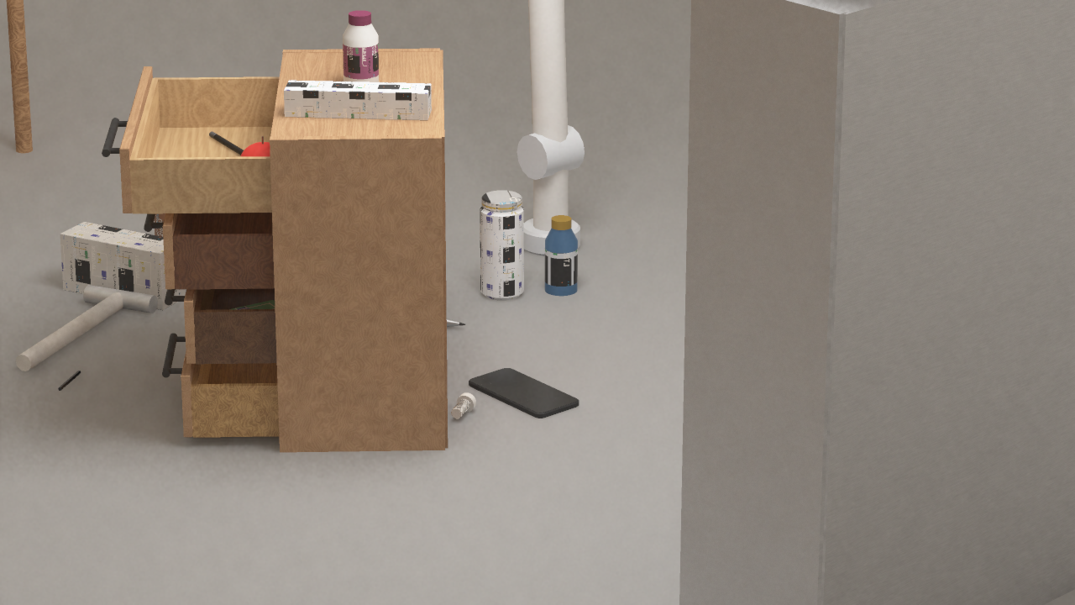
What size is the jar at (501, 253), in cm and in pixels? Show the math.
True size ≈ 16.2 cm
Edge pixels: (501, 190), (501, 299)
Size in the image = 299 - 190 = 109 px
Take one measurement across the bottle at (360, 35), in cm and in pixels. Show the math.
True size ≈ 9.5 cm
Edge pixels: (360, 10), (360, 81)
Size in the image = 81 - 10 = 71 px
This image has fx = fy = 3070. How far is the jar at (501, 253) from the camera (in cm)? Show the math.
Depth = focal length * true size / size in the image = 3070 * 16.2 / 109 = 456.3 cm
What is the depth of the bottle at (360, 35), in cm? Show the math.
Depth = focal length * true size / size in the image = 3070 * 9.5 / 71 = 410.8 cm
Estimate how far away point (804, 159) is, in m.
3.158
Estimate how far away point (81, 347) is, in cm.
437.0
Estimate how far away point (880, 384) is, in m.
3.279
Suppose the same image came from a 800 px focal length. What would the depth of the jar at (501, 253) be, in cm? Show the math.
Depth = focal length * true size / size in the image = 800 * 16.2 / 109 = 118.9 cm
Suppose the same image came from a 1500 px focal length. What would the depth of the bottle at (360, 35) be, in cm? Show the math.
Depth = focal length * true size / size in the image = 1500 * 9.5 / 71 = 200.7 cm
